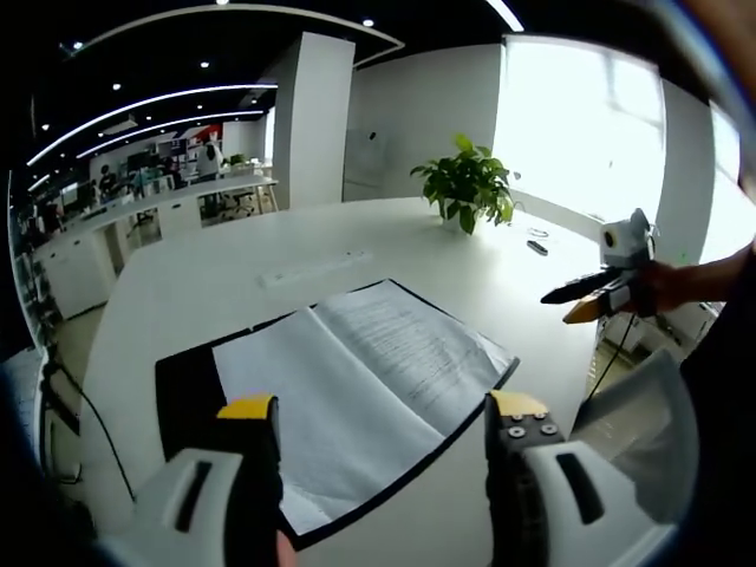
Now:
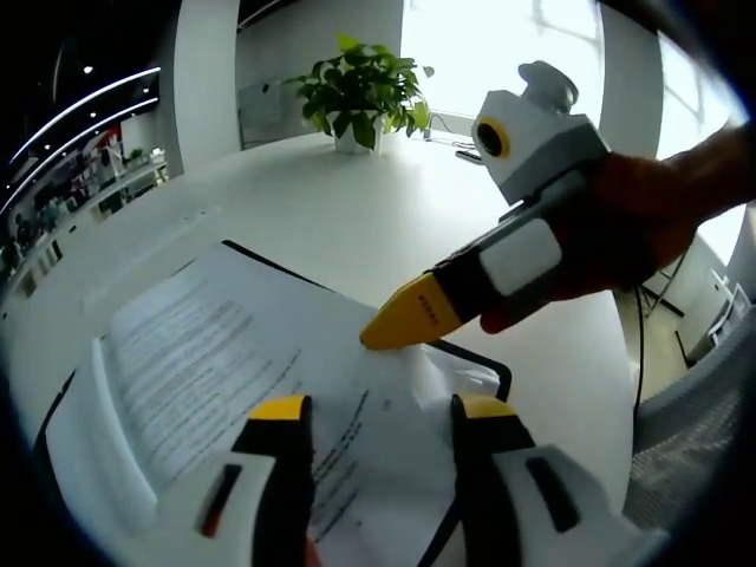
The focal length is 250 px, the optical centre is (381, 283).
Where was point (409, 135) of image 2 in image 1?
[496, 224]
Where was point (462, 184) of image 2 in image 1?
[524, 272]
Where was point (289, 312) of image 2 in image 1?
[438, 320]
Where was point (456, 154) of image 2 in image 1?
[527, 243]
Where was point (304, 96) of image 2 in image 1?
[426, 178]
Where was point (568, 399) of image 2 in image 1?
[545, 377]
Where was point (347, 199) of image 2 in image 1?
[457, 271]
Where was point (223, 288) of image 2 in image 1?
[402, 303]
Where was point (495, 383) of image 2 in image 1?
[513, 358]
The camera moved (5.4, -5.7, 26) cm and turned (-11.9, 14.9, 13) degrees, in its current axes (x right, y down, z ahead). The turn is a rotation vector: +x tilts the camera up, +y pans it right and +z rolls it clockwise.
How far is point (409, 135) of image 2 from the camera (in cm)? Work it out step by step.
In image 1: (496, 224)
Lens distortion: too large to triangulate
Depth ≈ 64.0 cm
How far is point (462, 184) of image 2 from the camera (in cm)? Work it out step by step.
In image 1: (524, 272)
Lens distortion: too large to triangulate
Depth ≈ 43.9 cm
